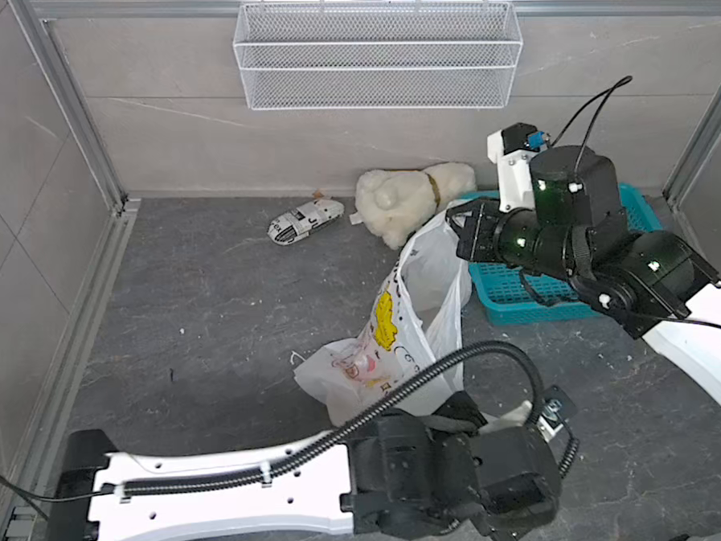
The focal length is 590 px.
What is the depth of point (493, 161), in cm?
62.7
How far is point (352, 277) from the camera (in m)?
1.10
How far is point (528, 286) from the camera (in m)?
0.61
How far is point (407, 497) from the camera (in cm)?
40.8
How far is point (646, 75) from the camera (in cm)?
105.4
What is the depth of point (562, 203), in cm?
50.4
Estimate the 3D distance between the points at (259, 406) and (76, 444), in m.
0.52
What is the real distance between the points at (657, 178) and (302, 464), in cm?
111.4
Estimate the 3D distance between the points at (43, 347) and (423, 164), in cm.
78.3
